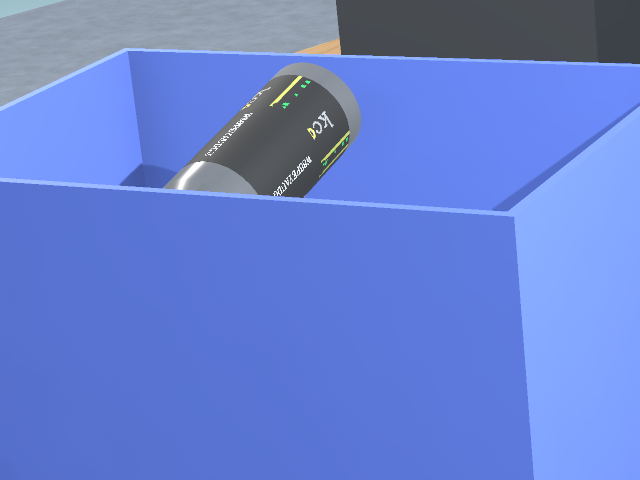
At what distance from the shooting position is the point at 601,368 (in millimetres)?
1091

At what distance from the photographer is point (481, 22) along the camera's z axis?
57.58 inches

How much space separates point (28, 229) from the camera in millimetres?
1119

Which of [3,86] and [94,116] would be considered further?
[3,86]

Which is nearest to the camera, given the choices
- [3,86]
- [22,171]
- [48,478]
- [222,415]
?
[222,415]

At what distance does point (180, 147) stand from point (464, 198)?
0.647 ft

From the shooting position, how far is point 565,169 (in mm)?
1040

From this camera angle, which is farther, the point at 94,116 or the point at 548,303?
the point at 94,116

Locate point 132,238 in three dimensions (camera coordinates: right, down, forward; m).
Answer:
(-0.094, -0.001, 1.089)

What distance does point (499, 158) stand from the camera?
126.6 cm

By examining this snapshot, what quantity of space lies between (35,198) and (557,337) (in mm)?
278

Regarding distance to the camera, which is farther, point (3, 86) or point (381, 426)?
point (3, 86)

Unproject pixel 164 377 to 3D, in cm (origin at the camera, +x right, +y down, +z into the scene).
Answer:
(-8.0, 7.0, 110.9)

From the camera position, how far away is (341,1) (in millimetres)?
1525

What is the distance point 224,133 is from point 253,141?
0.020 meters

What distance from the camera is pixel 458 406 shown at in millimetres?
1029

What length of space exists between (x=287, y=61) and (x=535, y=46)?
210 mm

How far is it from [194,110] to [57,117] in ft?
0.314

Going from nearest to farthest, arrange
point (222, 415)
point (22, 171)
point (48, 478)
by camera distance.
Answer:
point (222, 415) → point (48, 478) → point (22, 171)

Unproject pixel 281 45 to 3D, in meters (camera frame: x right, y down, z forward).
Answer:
(-0.104, -0.525, 5.839)

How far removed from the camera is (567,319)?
1.046m

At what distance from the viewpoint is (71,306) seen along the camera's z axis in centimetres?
112.2

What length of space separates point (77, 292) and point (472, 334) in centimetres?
22.4
